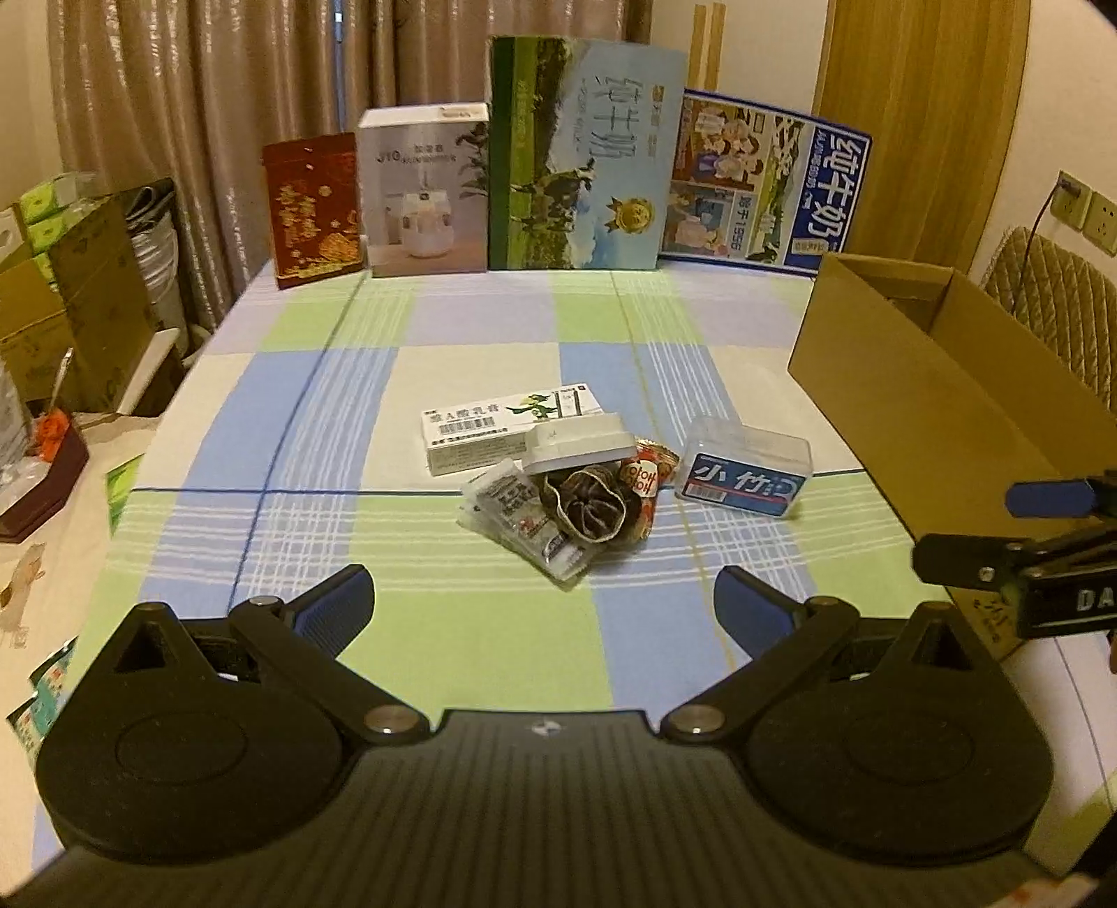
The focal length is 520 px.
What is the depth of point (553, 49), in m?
0.40
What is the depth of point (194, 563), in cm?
28.0
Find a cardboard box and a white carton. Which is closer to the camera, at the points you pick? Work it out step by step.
Cardboard box: pixel (944, 395), depth ≈ 27.7 cm
White carton: pixel (479, 433), depth ≈ 34.4 cm
Comparison: 27.7 < 34.4
Closer: cardboard box
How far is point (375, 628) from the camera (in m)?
0.27
